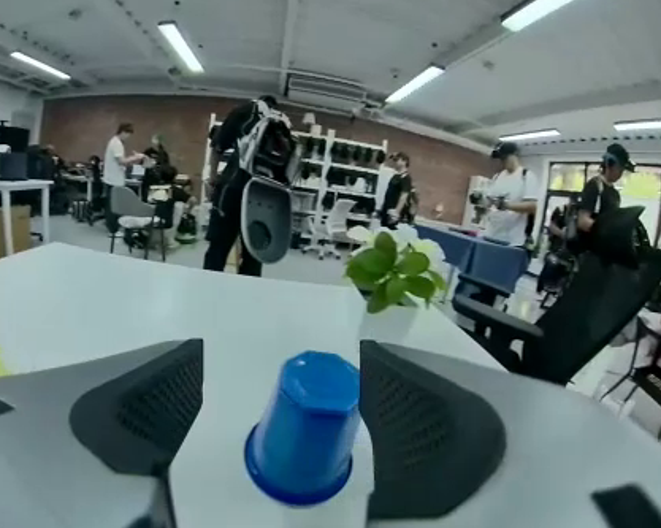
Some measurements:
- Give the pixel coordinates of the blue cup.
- x=306, y=433
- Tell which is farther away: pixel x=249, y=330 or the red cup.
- The camera can't see the red cup from here.
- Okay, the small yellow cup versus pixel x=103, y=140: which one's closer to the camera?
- I can't see the small yellow cup here.
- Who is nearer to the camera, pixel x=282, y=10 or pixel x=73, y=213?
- pixel x=282, y=10
